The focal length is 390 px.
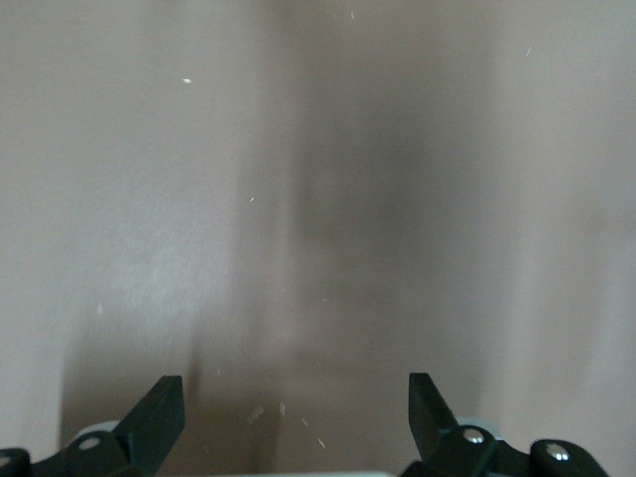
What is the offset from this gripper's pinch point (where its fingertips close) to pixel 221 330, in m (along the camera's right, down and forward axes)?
(-0.072, 0.010, 0.153)

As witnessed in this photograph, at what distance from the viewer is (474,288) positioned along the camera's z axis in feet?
1.189

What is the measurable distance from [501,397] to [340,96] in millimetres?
322

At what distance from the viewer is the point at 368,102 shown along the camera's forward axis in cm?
33.3

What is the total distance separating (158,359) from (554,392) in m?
0.379

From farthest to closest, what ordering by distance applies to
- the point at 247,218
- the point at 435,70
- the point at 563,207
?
the point at 563,207
the point at 435,70
the point at 247,218

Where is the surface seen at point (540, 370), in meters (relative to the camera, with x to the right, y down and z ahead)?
(0.219, 0.127, 0.382)

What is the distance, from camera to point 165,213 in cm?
30.4

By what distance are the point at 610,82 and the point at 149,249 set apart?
0.463 m

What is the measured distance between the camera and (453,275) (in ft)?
1.173

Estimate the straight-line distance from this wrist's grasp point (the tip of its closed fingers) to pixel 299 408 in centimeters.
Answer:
18.9

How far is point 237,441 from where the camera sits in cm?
32.4

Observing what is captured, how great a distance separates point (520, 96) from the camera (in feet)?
1.191

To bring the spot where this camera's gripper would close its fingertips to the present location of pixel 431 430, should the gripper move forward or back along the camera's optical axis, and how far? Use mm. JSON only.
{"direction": "back", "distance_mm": 46}

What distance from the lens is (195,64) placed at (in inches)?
11.93

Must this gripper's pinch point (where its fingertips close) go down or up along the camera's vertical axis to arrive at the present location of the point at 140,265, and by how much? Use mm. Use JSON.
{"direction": "up", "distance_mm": 44}

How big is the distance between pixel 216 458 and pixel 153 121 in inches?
11.04

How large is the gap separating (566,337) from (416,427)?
330 mm

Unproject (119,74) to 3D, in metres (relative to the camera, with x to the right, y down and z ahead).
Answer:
(-0.154, -0.129, 0.292)

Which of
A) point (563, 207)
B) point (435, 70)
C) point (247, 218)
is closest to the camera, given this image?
point (247, 218)

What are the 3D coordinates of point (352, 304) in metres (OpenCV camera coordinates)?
(0.027, 0.054, 0.339)

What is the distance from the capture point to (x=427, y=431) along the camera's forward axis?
0.124 metres

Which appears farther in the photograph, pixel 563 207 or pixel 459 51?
pixel 563 207

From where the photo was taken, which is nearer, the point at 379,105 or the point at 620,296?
the point at 379,105

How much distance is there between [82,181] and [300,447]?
28.3 cm

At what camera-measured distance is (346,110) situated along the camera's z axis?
329 mm
